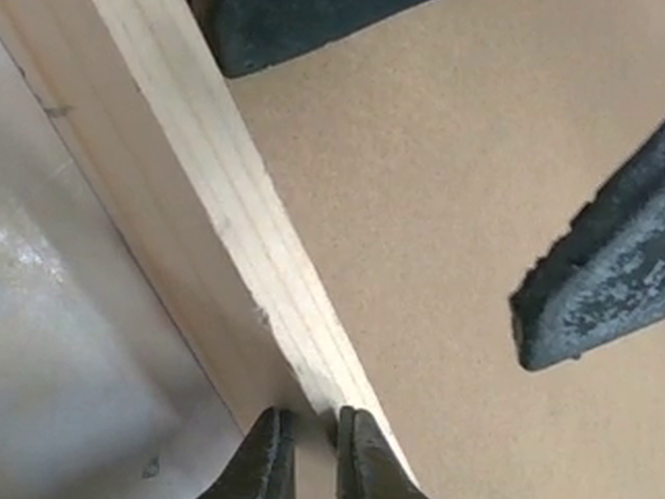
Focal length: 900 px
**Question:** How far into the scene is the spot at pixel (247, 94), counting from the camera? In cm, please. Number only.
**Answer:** 15.6

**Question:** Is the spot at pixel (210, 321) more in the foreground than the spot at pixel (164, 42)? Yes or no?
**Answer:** no

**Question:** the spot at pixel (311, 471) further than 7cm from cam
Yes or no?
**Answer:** yes

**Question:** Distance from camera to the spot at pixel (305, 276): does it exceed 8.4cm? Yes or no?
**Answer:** yes

